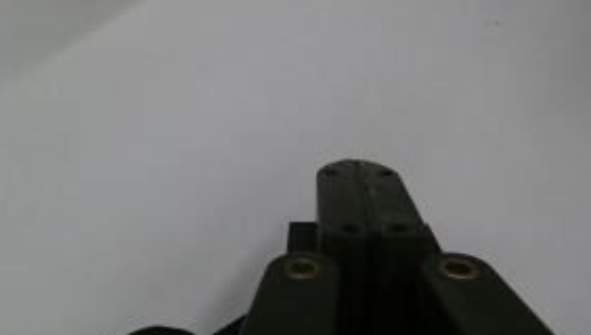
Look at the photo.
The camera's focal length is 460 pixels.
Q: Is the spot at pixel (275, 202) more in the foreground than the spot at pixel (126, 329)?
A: Nope
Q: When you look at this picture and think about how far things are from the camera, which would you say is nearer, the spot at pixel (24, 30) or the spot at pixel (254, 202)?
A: The spot at pixel (254, 202)
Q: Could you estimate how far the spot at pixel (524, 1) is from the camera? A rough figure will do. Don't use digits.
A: Twenty-two centimetres
